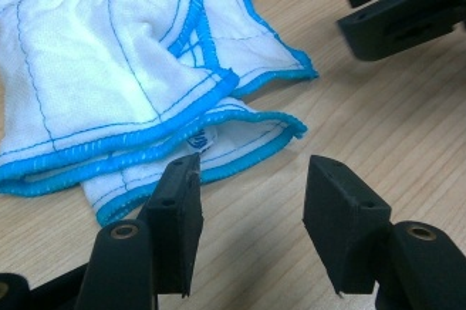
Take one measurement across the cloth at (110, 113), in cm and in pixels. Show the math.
Real span ≈ 12.6 cm
Opposite edges: (6, 113), (280, 113)
Span in the image = 280 − 6 = 274 px
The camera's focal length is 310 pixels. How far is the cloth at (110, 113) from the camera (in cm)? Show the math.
Depth = focal length × real span / span in the image = 310 × 12.6 / 274 = 14.3 cm
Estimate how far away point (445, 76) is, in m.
0.179
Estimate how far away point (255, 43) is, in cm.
18.7
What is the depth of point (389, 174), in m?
0.145
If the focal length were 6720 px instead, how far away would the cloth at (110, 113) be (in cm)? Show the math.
Depth = focal length × real span / span in the image = 6720 × 12.6 / 274 = 309.0 cm
